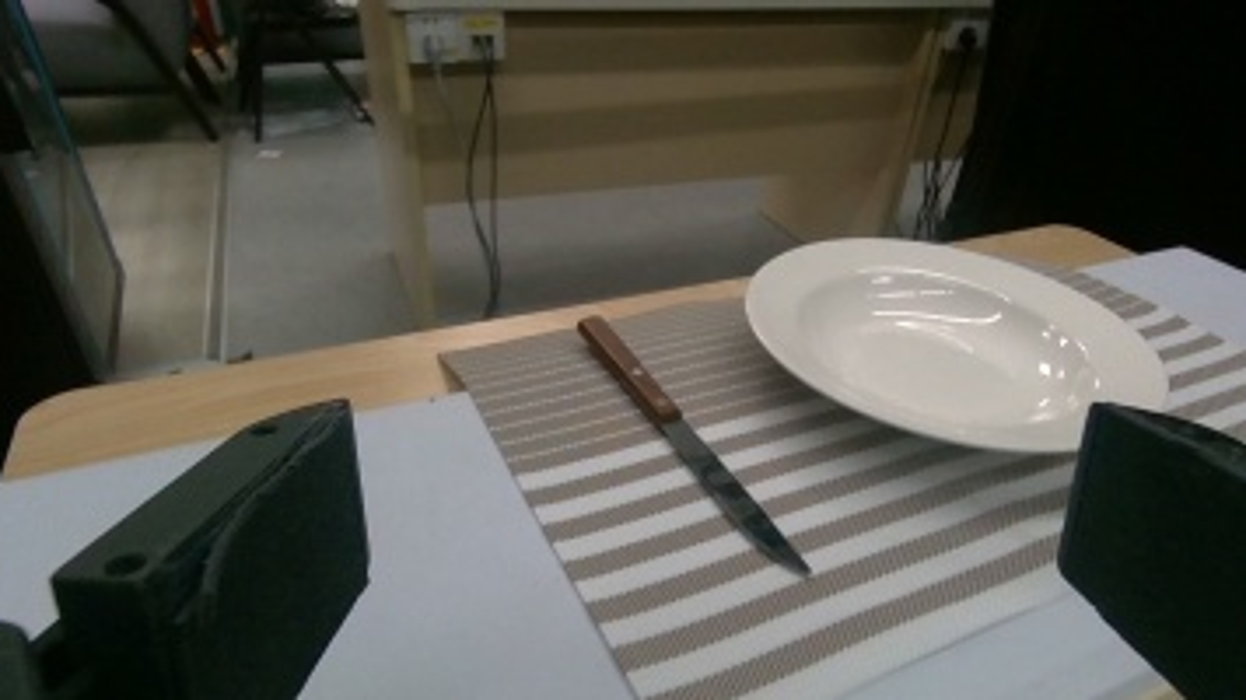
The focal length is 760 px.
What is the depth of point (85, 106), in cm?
296.0
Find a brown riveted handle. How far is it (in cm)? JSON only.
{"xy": [610, 351], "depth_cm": 41.1}
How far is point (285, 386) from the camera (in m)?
0.417
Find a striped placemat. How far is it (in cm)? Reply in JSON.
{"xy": [918, 519], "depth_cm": 33.3}
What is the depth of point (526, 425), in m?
0.373
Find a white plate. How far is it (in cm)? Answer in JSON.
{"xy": [929, 334], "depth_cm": 45.3}
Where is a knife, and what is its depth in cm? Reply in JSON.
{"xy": [740, 505], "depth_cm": 33.0}
